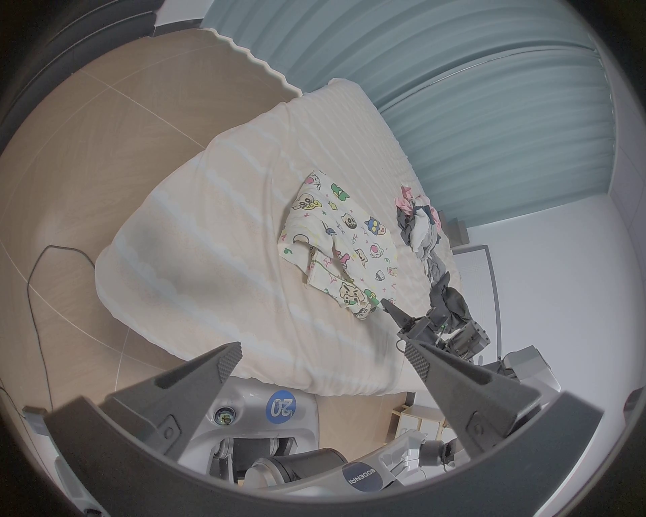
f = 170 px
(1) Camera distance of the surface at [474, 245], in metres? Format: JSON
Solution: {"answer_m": 1.615}
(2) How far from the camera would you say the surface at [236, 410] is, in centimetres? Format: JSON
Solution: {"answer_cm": 36.1}
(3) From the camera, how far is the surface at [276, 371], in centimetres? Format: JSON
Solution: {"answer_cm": 23.0}
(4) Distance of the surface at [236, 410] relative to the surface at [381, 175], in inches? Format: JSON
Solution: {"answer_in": 37.3}
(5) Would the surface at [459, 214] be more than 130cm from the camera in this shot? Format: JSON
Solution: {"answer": true}
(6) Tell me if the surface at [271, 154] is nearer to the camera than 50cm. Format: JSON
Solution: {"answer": true}
